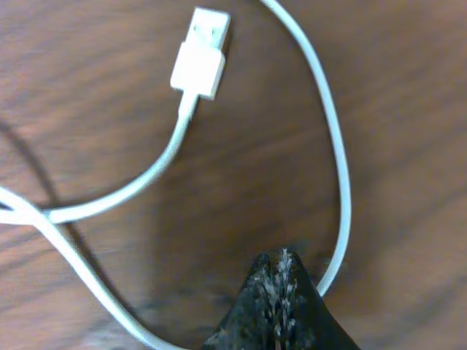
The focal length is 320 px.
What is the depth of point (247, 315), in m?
0.066
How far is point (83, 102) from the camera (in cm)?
9.9
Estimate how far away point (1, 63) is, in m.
0.099
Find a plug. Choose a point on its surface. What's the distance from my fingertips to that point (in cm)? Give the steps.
Where the fingertips would meet: pixel (270, 289), depth ≈ 9.5 cm
Plug: pixel (199, 63), depth ≈ 9.7 cm
Forward = object depth − fingertip depth = 9.7 − 9.5 = 0.2 cm
Right of the fingertips ≈ -2.2 cm
Down from the fingertips ≈ -6.9 cm
Straight-line distance = √(forward² + right² + down²) = √(0.2² + (-2.2)² + (-6.9)²) = 7.2 cm
